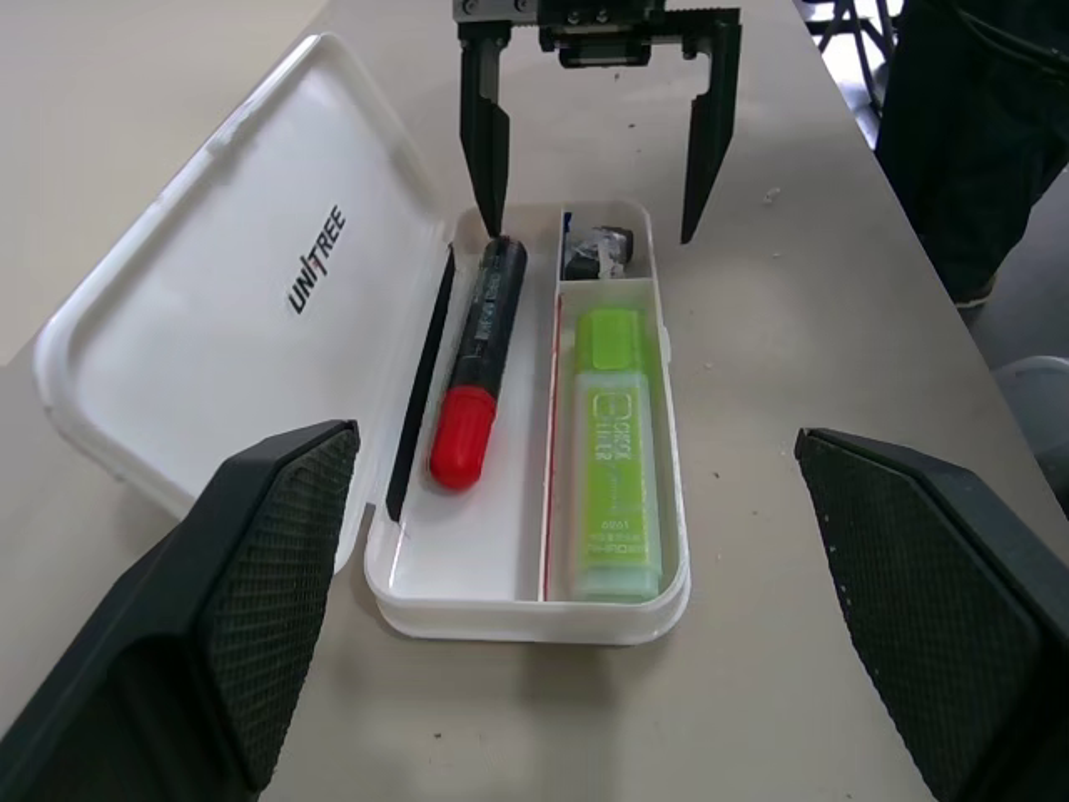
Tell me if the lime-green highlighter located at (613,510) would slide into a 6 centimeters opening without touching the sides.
Yes.
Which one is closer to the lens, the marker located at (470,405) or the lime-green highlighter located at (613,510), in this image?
The lime-green highlighter.
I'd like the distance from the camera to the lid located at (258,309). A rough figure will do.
Approximately 17 centimeters.
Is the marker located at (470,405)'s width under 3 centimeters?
Yes.
